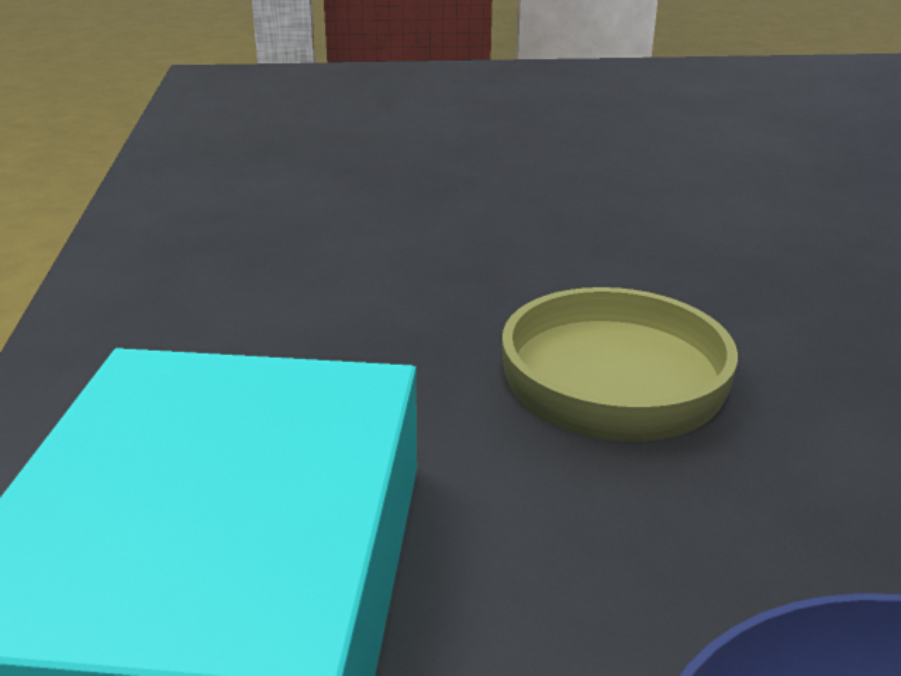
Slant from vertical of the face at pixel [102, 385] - 90 deg
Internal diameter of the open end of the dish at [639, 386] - 63 millimeters
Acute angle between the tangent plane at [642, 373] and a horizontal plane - 0 deg
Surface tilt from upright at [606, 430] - 12 deg
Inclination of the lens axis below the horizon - 31 deg
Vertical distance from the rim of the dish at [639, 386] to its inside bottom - 10 millimeters
